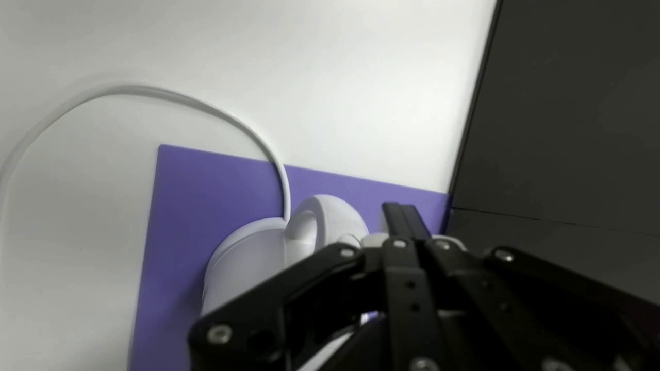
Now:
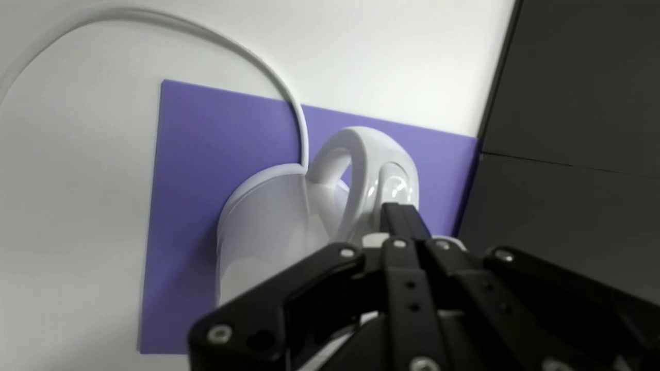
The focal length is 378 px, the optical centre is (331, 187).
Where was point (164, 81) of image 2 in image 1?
[161, 146]
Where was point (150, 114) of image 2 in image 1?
[148, 174]
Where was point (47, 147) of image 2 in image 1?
[54, 203]
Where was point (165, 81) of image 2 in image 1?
[162, 146]
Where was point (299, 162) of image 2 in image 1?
[281, 216]
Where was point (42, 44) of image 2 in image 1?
[56, 115]
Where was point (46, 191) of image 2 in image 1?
[50, 242]
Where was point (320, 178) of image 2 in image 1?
[296, 235]
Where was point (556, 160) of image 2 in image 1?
[523, 214]
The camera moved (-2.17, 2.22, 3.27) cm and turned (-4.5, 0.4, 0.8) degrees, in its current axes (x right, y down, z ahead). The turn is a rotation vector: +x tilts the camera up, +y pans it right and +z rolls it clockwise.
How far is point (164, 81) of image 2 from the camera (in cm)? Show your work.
Same point in image 1: (161, 146)
Lens distortion: small
Without the rotation = (161, 146) rotated by (4.5, -0.4, -0.8) degrees = (155, 118)
Parallax in y = 118 - 81 = 37 px
Pixels from centre = 118 - 187 = -69 px
Depth = (focal length * move down - pixels from centre * move ahead) / parallax = (378 * 2.22 - (-69) * 3.27) / 37 = (839.16 - (-225.63)) / 37 = 1064.79 / 37 = 28.8 cm
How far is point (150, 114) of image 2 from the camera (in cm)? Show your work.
Same point in image 1: (148, 174)
Lens distortion: small
Without the rotation = (148, 174) rotated by (4.5, -0.4, -0.8) degrees = (143, 147)
Parallax in y = 147 - 114 = 33 px
Pixels from centre = 147 - 187 = -40 px
Depth = (focal length * move down - pixels from centre * move ahead) / parallax = (378 * 2.22 - (-40) * 3.27) / 33 = (839.16 - (-130.8)) / 33 = 969.96 / 33 = 29.4 cm
